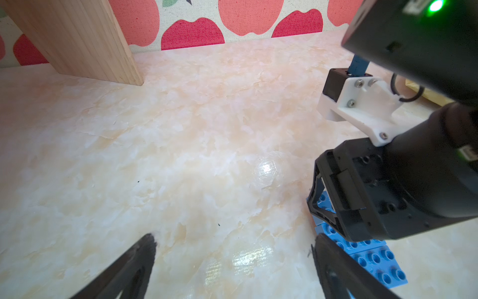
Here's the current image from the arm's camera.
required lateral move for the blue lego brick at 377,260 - right
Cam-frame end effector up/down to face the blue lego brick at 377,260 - down
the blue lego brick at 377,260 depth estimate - 6.5 inches
